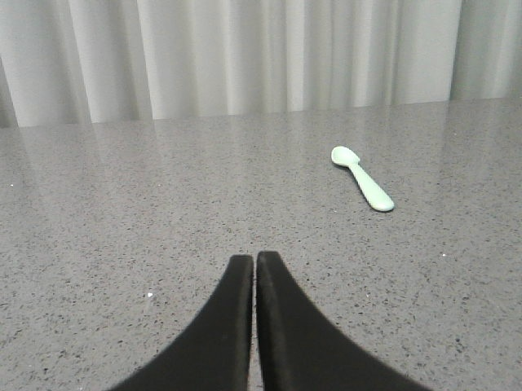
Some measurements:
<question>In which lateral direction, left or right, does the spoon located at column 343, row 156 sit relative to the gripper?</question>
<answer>right</answer>
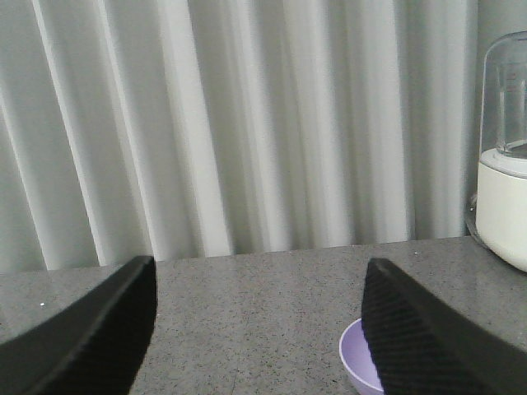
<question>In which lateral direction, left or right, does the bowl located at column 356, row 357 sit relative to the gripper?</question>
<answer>right</answer>
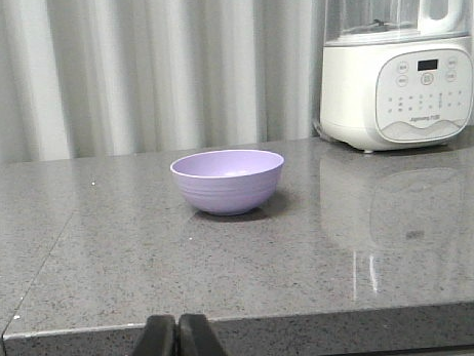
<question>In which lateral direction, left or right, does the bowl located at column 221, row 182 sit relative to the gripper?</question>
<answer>right</answer>
